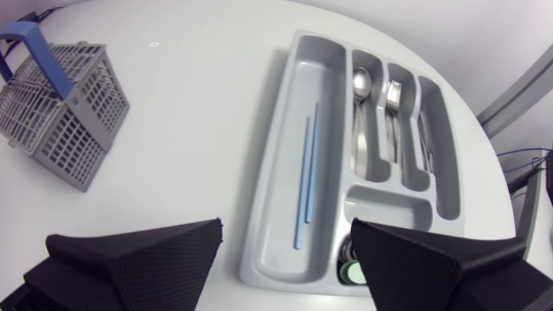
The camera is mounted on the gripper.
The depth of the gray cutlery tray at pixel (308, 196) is 270 millimeters.
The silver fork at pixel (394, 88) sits 368 millimeters from the camera.
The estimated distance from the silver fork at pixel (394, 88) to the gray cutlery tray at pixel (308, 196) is 257 millimeters.
